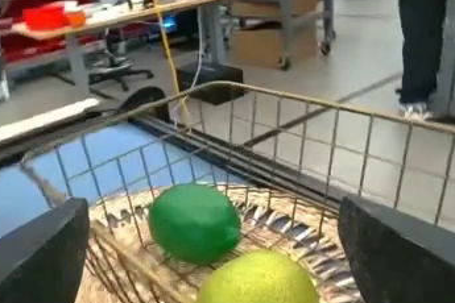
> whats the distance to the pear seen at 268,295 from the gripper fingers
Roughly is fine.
The pear seen at 268,295 is 15 centimeters away.
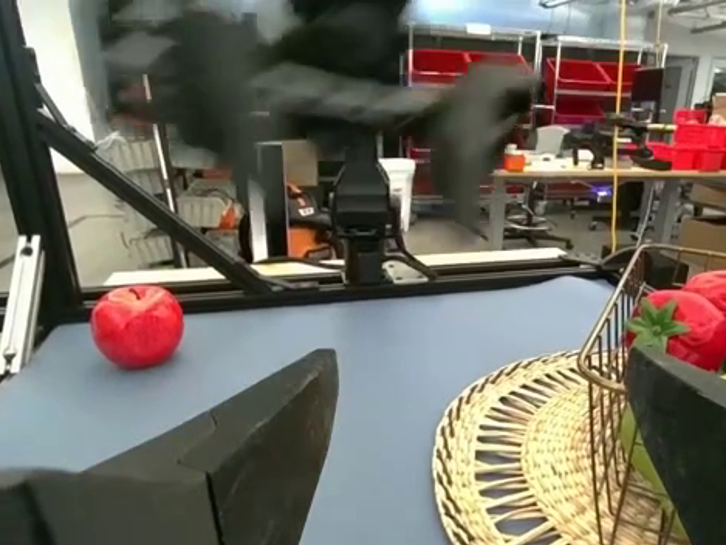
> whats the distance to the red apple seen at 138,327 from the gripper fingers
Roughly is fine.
The red apple seen at 138,327 is 44 centimeters away.
